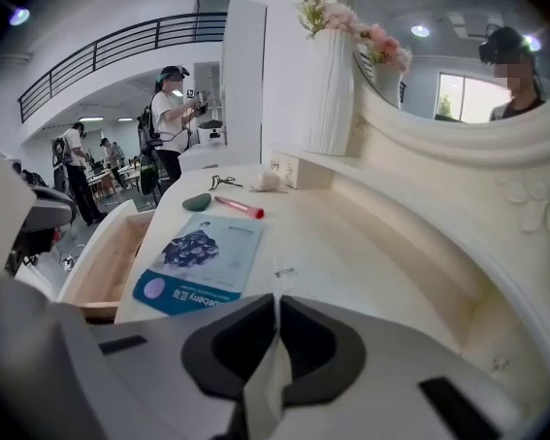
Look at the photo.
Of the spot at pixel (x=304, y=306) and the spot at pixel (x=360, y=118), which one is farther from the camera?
The spot at pixel (x=360, y=118).
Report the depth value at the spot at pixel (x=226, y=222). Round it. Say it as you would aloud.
Twenty-one centimetres.
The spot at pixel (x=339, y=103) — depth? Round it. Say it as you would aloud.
Twenty centimetres.
